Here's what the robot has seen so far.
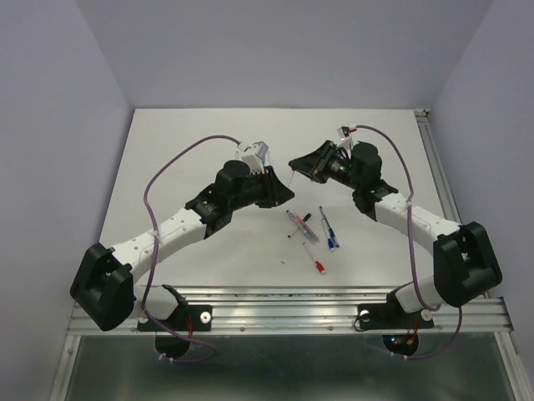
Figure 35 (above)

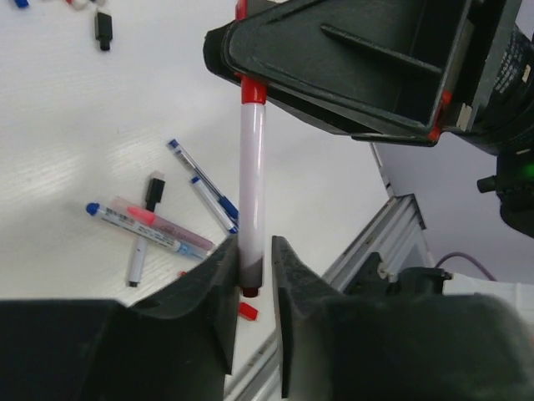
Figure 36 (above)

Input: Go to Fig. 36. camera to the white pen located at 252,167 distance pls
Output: around 128 millimeters
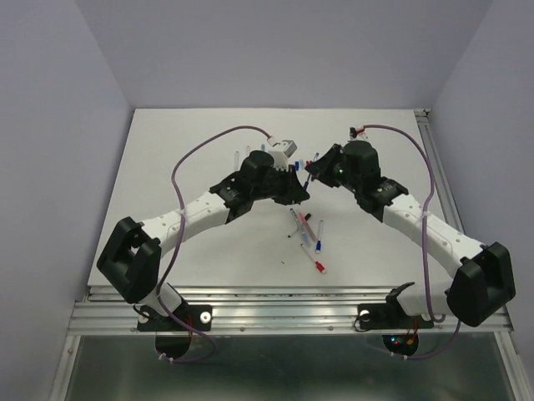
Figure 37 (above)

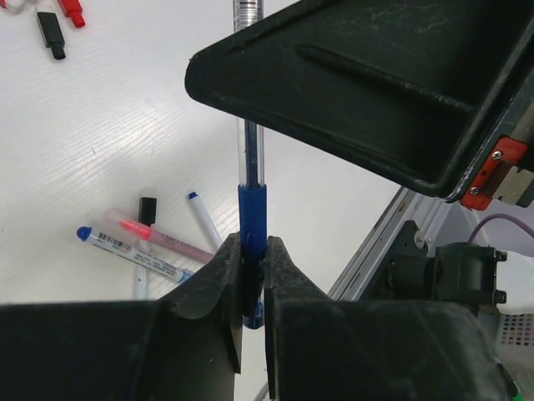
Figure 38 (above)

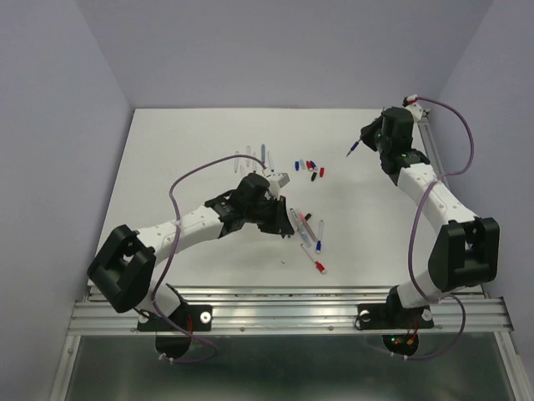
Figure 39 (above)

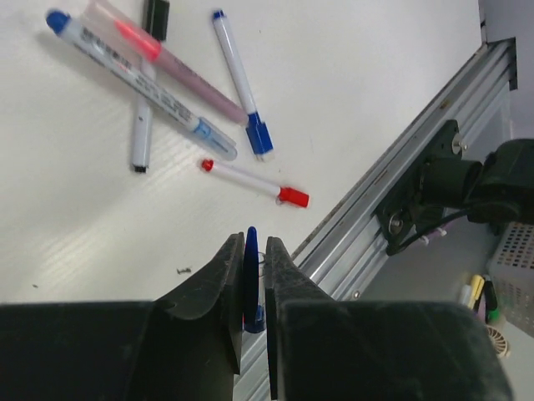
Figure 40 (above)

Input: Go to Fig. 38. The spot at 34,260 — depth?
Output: around 240 millimeters
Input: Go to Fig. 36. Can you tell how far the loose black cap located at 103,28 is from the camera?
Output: around 301 millimeters
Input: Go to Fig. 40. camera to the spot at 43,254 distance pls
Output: around 187 millimeters
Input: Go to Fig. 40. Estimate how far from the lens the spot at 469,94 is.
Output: around 485 millimeters
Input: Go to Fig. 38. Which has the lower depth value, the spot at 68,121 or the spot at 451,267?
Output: the spot at 68,121
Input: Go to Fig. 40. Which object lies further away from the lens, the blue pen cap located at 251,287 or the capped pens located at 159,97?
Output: the capped pens
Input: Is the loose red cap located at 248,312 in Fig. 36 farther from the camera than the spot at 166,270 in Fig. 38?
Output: yes
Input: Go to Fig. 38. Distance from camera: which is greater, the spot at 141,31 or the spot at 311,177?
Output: the spot at 311,177
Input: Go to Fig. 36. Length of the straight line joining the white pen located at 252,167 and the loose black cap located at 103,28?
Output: around 272 millimeters
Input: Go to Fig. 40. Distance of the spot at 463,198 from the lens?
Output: around 374 millimeters
